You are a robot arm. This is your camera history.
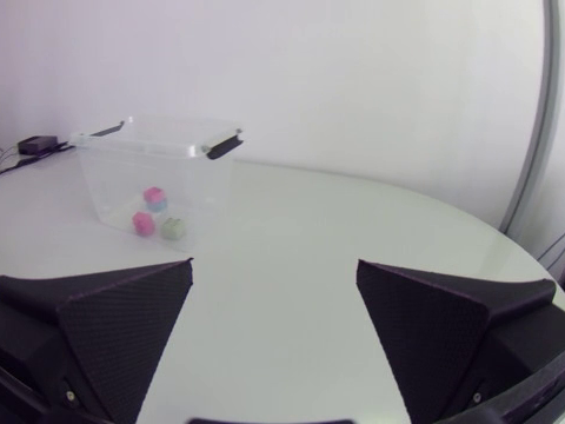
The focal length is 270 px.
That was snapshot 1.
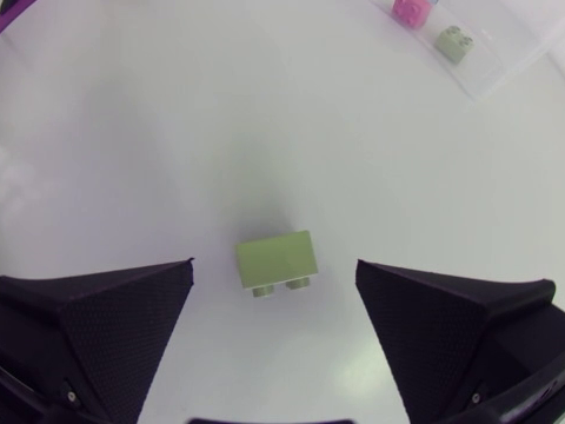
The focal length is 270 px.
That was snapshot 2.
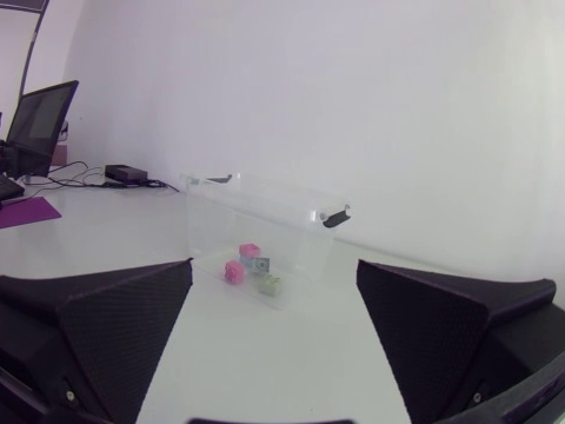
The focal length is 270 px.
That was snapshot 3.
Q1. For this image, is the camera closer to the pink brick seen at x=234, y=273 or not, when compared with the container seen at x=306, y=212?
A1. No.

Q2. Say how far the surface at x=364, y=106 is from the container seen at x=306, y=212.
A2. 53.0 centimeters.

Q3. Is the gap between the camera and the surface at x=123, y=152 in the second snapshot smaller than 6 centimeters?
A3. No.

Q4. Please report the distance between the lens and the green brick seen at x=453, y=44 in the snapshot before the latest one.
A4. 16.7 centimeters.

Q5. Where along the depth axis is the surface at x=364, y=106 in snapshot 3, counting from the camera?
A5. 72.4 centimeters.

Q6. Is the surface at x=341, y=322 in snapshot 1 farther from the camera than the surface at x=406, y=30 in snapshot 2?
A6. Yes.

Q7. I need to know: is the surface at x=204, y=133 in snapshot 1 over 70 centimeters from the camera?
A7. No.

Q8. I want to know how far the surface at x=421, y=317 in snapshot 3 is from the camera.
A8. 6.1 centimeters.

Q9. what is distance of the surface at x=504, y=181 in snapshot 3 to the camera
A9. 57.3 centimeters.

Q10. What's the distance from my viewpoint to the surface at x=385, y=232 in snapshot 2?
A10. 14.8 centimeters.

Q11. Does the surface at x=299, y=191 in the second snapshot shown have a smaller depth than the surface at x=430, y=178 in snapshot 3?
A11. Yes.

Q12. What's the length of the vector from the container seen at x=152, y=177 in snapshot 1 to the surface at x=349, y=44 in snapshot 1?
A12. 58.9 centimeters.

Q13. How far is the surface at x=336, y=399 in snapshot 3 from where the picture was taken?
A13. 24.7 centimeters.

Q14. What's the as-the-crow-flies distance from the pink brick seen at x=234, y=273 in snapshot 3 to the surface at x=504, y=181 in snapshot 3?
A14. 75.7 centimeters.

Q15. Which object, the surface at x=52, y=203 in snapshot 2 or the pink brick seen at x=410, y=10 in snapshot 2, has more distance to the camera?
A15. The pink brick seen at x=410, y=10 in snapshot 2.

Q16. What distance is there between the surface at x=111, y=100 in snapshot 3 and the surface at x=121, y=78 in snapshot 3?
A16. 16.4 centimeters.

